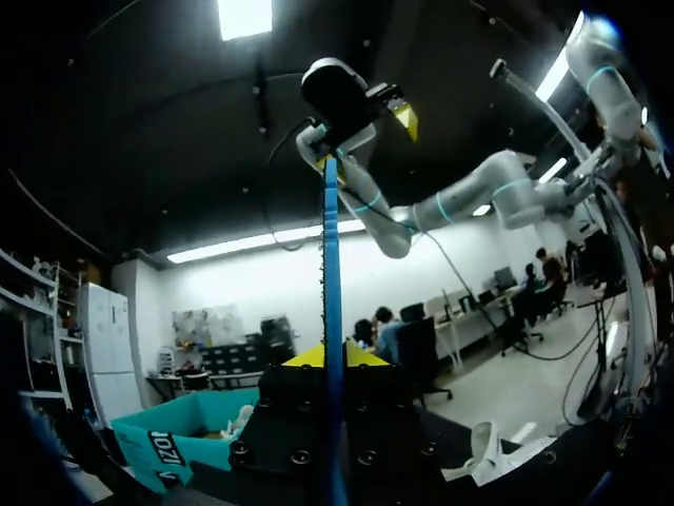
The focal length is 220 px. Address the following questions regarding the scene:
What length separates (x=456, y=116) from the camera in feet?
7.994

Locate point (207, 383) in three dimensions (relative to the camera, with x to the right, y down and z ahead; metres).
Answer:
(-1.394, 1.338, 1.823)

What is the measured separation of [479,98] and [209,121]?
3.524 metres

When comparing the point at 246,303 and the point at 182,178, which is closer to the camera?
the point at 182,178

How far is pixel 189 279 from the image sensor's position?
121.48 inches

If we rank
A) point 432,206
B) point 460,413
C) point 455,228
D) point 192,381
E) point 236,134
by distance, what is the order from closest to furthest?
point 432,206, point 460,413, point 192,381, point 236,134, point 455,228

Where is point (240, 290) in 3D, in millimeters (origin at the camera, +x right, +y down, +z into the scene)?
(-1457, 476, 3107)

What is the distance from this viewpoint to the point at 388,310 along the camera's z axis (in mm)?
2521

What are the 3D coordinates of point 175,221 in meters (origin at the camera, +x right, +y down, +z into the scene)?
(-2.668, -0.607, 2.920)

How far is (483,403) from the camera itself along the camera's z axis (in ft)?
4.418

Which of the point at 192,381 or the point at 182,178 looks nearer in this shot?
the point at 192,381

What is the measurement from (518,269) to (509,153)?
479.4cm

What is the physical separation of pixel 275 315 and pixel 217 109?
2731 millimetres

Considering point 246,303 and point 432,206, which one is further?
point 246,303

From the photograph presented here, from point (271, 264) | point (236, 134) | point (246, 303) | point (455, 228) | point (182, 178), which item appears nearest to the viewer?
point (236, 134)

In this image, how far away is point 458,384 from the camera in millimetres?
2018

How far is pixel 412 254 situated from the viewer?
361.0cm

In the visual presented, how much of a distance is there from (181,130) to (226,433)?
8.768 ft

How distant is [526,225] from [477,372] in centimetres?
260.3

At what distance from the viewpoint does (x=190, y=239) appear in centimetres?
292.9

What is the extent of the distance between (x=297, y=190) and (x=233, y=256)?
1.490 meters

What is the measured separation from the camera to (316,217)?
130.39 inches

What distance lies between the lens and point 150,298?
8.543 ft
